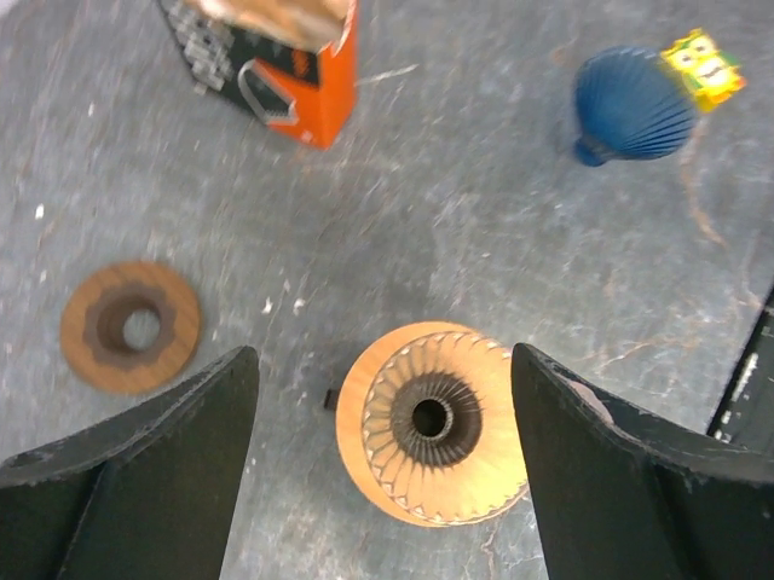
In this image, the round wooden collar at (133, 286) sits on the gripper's left.
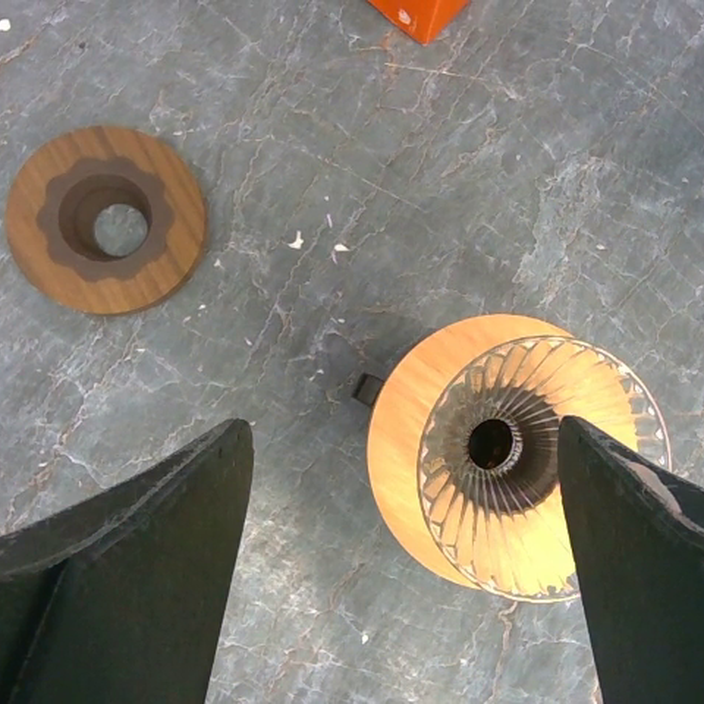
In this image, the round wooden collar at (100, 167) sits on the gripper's left.
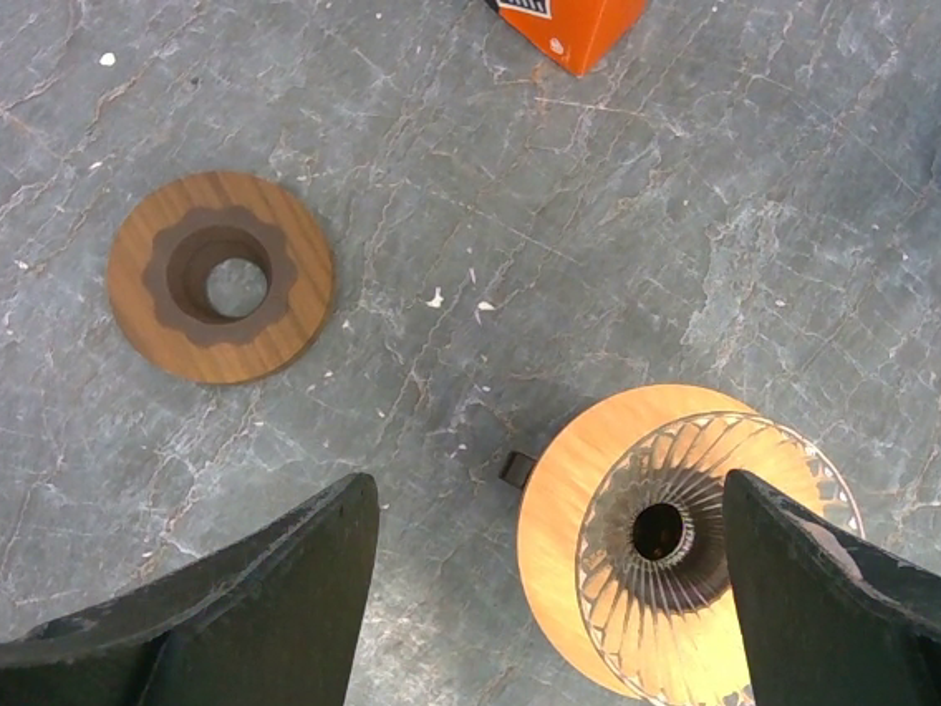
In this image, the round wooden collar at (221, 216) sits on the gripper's left.
